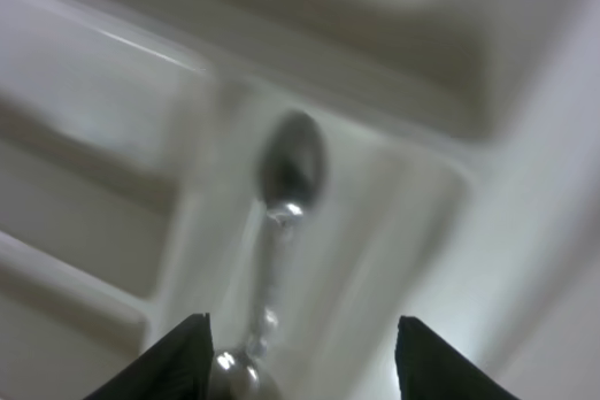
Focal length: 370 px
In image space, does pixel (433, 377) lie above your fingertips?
No.
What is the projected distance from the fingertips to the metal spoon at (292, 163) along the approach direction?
Roughly 3.3 in.
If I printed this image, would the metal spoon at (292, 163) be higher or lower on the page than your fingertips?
In the image, the metal spoon at (292, 163) appears higher than the fingertips.
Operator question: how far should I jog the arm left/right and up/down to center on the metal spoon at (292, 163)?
0.1 in left and 0.6 in up, then it's aligned.
